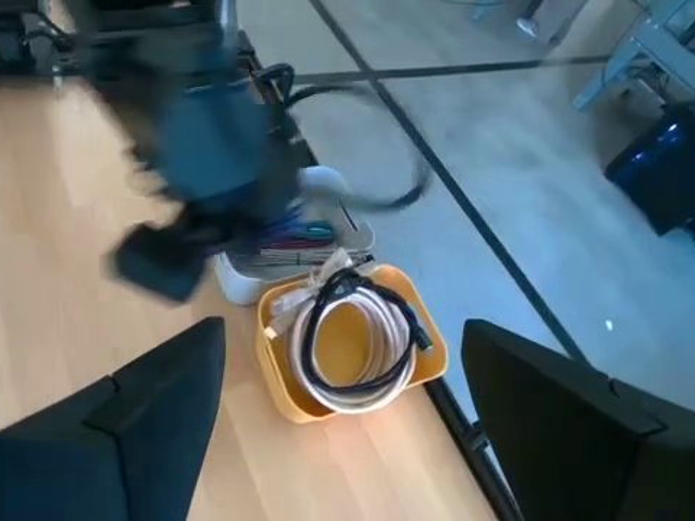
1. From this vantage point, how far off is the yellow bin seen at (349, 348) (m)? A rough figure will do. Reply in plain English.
The distance between the lens and the yellow bin seen at (349, 348) is 0.59 m.
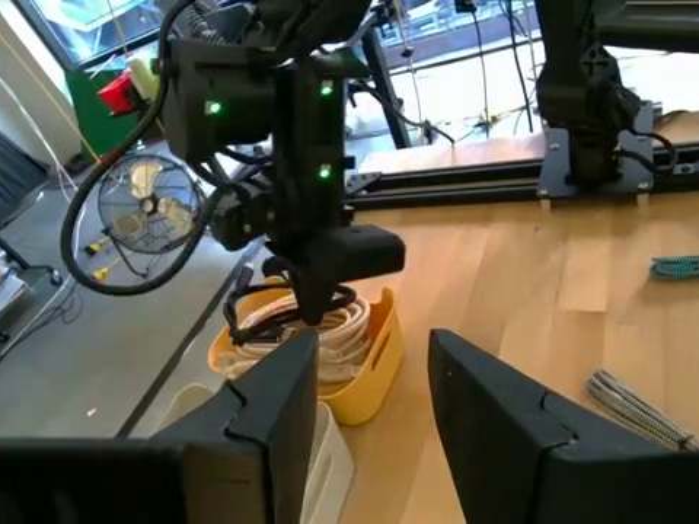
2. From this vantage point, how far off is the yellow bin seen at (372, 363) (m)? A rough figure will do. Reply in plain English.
The distance between the lens and the yellow bin seen at (372, 363) is 0.46 m.
